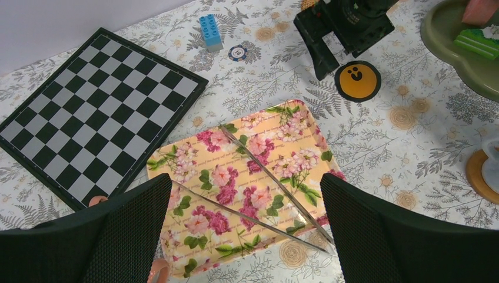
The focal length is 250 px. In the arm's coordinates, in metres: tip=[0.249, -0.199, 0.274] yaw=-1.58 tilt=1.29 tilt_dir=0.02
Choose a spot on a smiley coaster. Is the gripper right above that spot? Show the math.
Smiley coaster: pixel (358, 76)
Going straight down, the gripper lands at: (265, 222)
Error right in the image ≈ 0.177 m
Error up in the image ≈ 0.261 m
Image right, in the arm's axes = (cos(yaw), sin(yaw)) = (cos(-1.58), sin(-1.58)) = (-0.009, -1.000)
Image up, in the arm's axes = (-sin(yaw), cos(yaw)) = (1.000, -0.009)
Move = error right × image right + error up × image up = 0.177 × (-0.009, -1.000) + 0.261 × (1.000, -0.009) = (0.259, -0.179) m
Goal = tip + move = (0.249, -0.199) + (0.259, -0.179) = (0.508, -0.378) m
Distance to move = √(0.259² + (-0.179)²) = 0.315 m
Lined up (within 0.02 m)? 0.315 ≥ 0.02, so no
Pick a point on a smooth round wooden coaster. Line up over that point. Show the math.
Smooth round wooden coaster: pixel (485, 191)
Going straight down, the gripper lands at: (265, 222)
Error right in the image ≈ 0.322 m
Error up in the image ≈ 0.043 m
Image right, in the arm's axes = (cos(yaw), sin(yaw)) = (cos(-1.58), sin(-1.58)) = (-0.009, -1.000)
Image up, in the arm's axes = (-sin(yaw), cos(yaw)) = (1.000, -0.009)
Move = error right × image right + error up × image up = 0.322 × (-0.009, -1.000) + 0.043 × (1.000, -0.009) = (0.040, -0.322) m
Goal = tip + move = (0.249, -0.199) + (0.040, -0.322) = (0.289, -0.521) m
Distance to move = √(0.040² + (-0.322)²) = 0.324 m
Lined up before moving (within 0.02 m)? 0.324 ≥ 0.02, so no
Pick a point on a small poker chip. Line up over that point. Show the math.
Small poker chip: pixel (238, 51)
Going straight down, the gripper lands at: (265, 222)
Error right in the image ≈ -0.051 m
Error up in the image ≈ 0.345 m
Image right, in the arm's axes = (cos(yaw), sin(yaw)) = (cos(-1.58), sin(-1.58)) = (-0.009, -1.000)
Image up, in the arm's axes = (-sin(yaw), cos(yaw)) = (1.000, -0.009)
Move = error right × image right + error up × image up = -0.051 × (-0.009, -1.000) + 0.345 × (1.000, -0.009) = (0.345, 0.048) m
Goal = tip + move = (0.249, -0.199) + (0.345, 0.048) = (0.594, -0.151) m
Distance to move = √(0.345² + 0.048²) = 0.348 m
Lined up before moving (within 0.02 m)? 0.348 ≥ 0.02, so no
